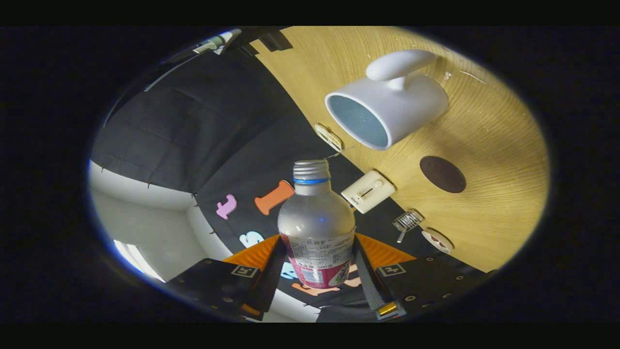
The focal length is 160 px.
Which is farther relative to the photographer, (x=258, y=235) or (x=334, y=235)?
(x=258, y=235)

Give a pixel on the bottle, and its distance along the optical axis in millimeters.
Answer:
(317, 225), 100 millimeters

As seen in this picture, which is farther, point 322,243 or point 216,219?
point 216,219

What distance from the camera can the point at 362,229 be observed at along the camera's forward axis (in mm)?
699

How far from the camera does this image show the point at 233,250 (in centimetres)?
84.6

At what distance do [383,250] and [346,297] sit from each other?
950mm

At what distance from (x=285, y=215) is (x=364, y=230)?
27.09 inches

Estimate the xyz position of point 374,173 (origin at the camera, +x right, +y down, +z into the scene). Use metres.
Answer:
(0.170, -0.024, 0.417)

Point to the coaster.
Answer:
[443,174]

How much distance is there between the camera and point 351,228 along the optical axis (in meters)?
0.110

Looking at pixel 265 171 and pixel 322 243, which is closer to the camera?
pixel 322 243

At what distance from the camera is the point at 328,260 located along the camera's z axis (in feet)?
0.347

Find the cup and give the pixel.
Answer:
(387, 106)

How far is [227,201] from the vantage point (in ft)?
2.787

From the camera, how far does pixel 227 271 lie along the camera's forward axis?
6.6 centimetres

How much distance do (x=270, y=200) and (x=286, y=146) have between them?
328mm

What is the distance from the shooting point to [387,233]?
0.675 m

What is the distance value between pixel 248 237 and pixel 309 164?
890 millimetres

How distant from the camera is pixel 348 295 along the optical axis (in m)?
0.676

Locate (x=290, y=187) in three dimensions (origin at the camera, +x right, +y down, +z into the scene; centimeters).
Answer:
(-10.9, 3.8, 77.0)
